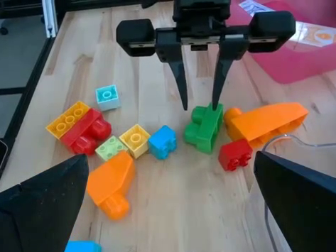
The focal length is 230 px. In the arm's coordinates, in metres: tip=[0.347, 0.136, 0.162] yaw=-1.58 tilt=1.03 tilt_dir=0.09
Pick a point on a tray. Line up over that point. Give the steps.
Tray: pixel (326, 52)
Going straight down, the gripper lands at: (189, 243)
Error right in the picture ~ 0.220 m
Error up in the picture ~ 0.239 m
Picture right, in the arm's axes = (cos(yaw), sin(yaw)) = (cos(-1.58), sin(-1.58)) = (-0.009, -1.000)
Picture up, in the arm's axes = (-sin(yaw), cos(yaw)) = (1.000, -0.009)
Move = error right * picture right + error up * picture up = 0.220 * (-0.009, -1.000) + 0.239 * (1.000, -0.009) = (0.237, -0.222) m
Goal = tip + move = (0.347, 0.136) + (0.237, -0.222) = (0.584, -0.086) m
Length of the move = sqrt(0.237**2 + (-0.222)**2) = 0.325 m
Lined up before moving (within 0.02 m)? 0.325 >= 0.02, so no
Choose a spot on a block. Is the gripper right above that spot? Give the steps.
Block: pixel (202, 128)
Going straight down, the gripper lands at: (189, 243)
Error right in the picture ~ 0.028 m
Error up in the picture ~ 0.128 m
Picture right, in the arm's axes = (cos(yaw), sin(yaw)) = (cos(-1.58), sin(-1.58)) = (-0.009, -1.000)
Picture up, in the arm's axes = (-sin(yaw), cos(yaw)) = (1.000, -0.009)
Move = error right * picture right + error up * picture up = 0.028 * (-0.009, -1.000) + 0.128 * (1.000, -0.009) = (0.128, -0.029) m
Goal = tip + move = (0.347, 0.136) + (0.128, -0.029) = (0.475, 0.107) m
Length of the move = sqrt(0.128**2 + (-0.029)**2) = 0.131 m
Lined up (within 0.02 m)? 0.131 >= 0.02, so no
